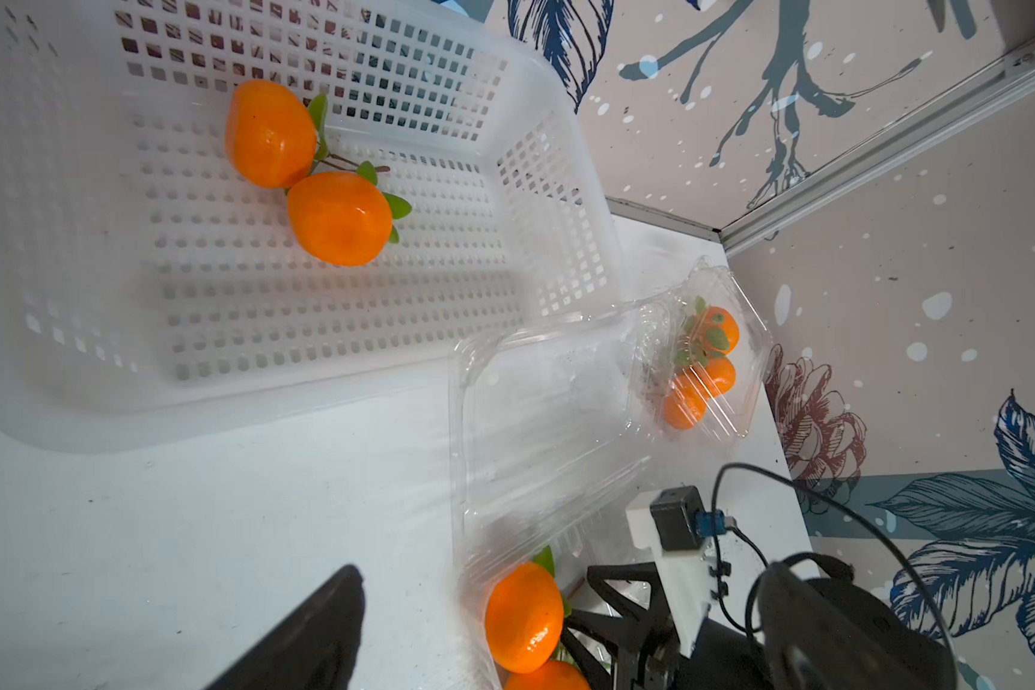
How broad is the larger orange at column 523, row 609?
5.2 cm

